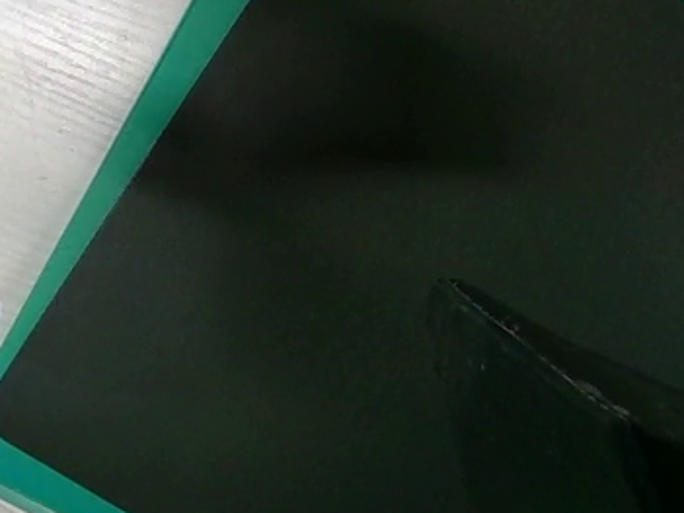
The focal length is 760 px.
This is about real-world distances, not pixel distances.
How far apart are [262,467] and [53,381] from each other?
2.87 inches

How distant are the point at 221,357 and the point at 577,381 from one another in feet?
0.499

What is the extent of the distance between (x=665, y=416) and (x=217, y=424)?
178 mm

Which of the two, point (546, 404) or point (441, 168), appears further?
point (441, 168)

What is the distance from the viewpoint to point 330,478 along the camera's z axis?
0.255 meters

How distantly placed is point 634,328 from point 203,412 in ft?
0.430

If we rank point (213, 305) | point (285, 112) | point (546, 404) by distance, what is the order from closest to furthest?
1. point (546, 404)
2. point (285, 112)
3. point (213, 305)

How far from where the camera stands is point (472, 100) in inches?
8.04

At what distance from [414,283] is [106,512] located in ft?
0.421

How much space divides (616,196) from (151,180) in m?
0.128

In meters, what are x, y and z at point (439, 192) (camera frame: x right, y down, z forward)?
(0.026, -0.018, 0.215)

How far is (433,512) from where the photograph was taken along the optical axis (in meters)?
0.265

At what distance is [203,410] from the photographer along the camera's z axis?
24.1cm

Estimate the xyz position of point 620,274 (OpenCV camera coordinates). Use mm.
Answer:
(78, 5, 228)

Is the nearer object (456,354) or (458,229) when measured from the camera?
(456,354)

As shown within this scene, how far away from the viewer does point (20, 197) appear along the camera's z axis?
8.41 inches

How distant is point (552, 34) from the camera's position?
0.650 ft

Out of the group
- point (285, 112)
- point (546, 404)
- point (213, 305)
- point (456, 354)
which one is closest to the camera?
point (546, 404)

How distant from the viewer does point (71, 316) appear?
0.744 feet

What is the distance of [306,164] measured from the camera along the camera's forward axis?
0.210 meters

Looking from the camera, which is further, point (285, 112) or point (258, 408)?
point (258, 408)

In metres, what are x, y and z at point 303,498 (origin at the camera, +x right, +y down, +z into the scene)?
(-0.014, 0.080, 0.259)

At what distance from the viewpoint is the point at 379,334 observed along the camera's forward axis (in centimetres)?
23.2
